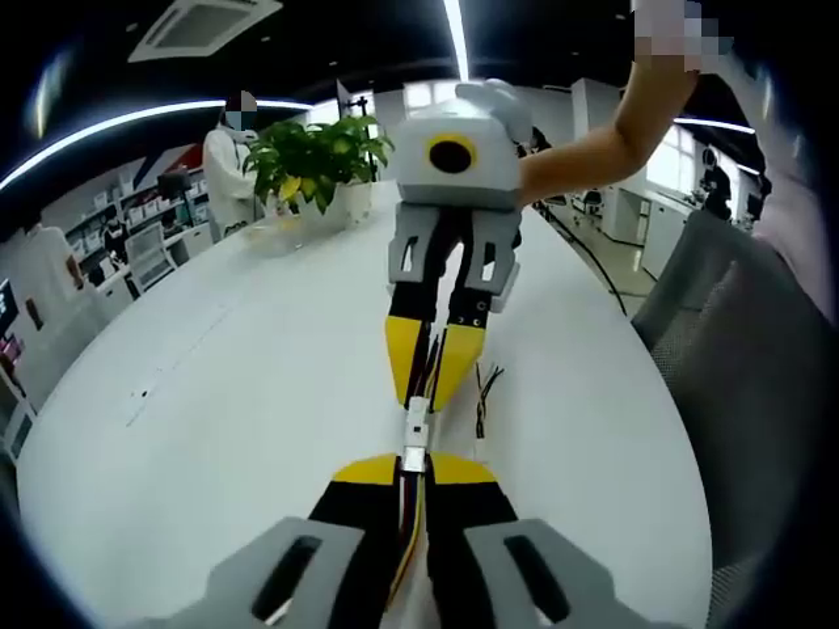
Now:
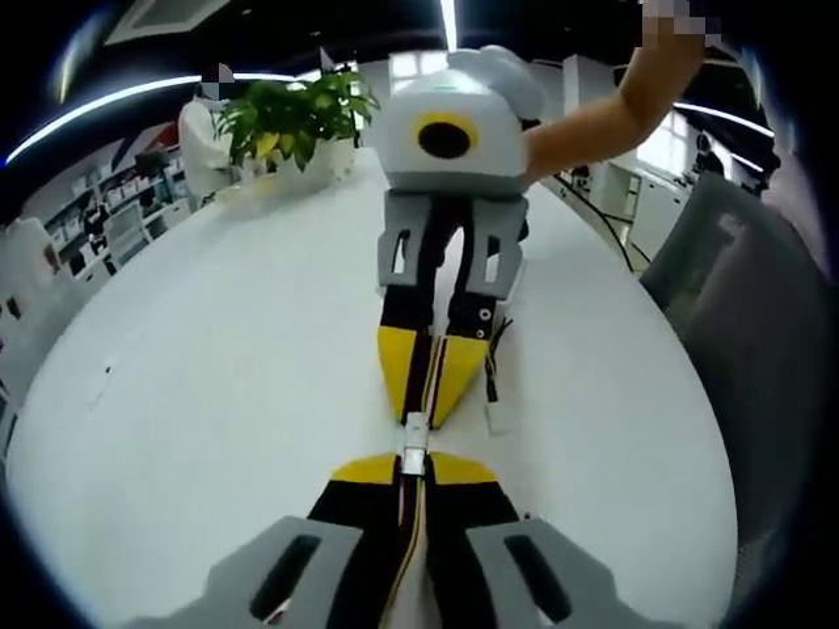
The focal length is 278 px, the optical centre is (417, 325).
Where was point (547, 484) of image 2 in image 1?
[519, 501]
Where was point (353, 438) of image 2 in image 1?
hidden
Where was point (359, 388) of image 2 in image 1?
[376, 423]
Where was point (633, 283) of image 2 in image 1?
[623, 325]
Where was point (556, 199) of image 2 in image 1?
[560, 240]
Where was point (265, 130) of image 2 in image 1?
[288, 172]
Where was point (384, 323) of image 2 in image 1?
moved
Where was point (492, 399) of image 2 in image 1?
[479, 436]
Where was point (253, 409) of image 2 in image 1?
[289, 436]
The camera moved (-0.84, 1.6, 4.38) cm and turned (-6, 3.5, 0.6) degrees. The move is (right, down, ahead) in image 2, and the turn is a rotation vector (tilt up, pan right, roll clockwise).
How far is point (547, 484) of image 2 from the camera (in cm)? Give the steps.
Match in image 1: (519, 501)
Lens distortion: too large to triangulate
Depth by eye ~ 11.0 cm
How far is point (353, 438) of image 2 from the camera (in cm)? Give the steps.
Match in image 1: hidden, so can't triangulate
Depth by eye ~ 13.7 cm
